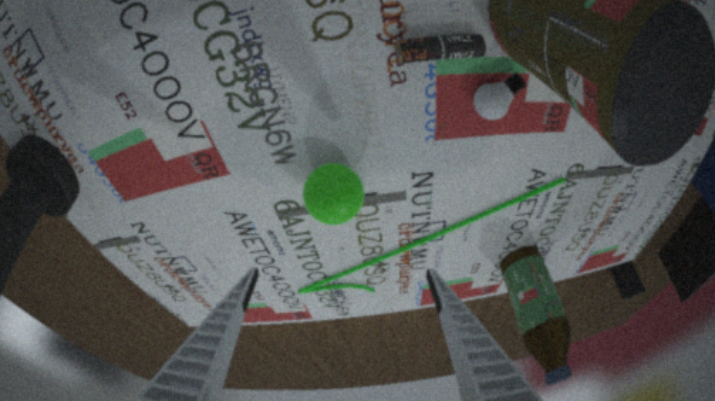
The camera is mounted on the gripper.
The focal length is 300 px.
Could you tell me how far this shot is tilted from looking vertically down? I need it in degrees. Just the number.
45
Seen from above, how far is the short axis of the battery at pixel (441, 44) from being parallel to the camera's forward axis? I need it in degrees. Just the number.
9
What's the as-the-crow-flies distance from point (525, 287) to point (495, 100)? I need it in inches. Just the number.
8.6
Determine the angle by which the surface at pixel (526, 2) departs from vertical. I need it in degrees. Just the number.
0
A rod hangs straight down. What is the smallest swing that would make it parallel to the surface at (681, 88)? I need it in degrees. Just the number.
90
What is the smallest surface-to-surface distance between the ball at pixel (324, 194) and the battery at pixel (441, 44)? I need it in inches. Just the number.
3.0
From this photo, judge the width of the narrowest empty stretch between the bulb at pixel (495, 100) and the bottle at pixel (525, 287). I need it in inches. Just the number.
7.8
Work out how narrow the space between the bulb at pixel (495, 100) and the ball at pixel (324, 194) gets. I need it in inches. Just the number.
3.6
